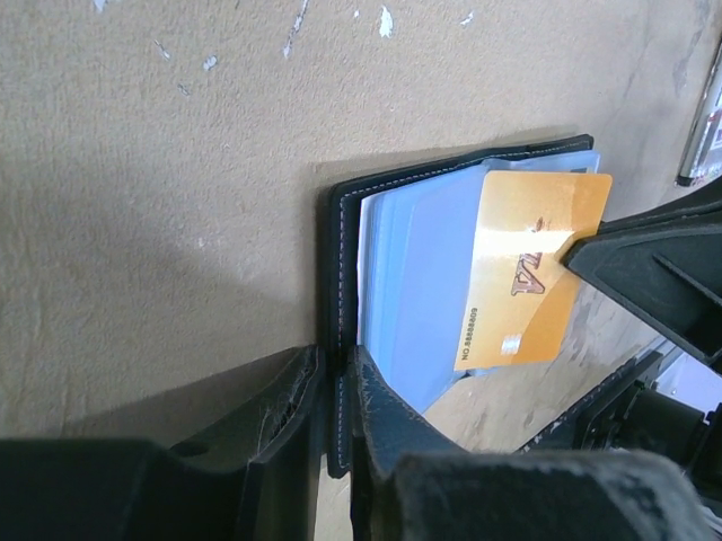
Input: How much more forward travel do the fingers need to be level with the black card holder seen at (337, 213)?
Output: Measured along the approach axis, the fingertips are short of the black card holder seen at (337, 213) by 0.8 in.
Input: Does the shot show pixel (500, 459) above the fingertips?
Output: No.
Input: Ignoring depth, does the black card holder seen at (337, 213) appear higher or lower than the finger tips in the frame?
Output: In the frame, the black card holder seen at (337, 213) appears higher than the finger tips.
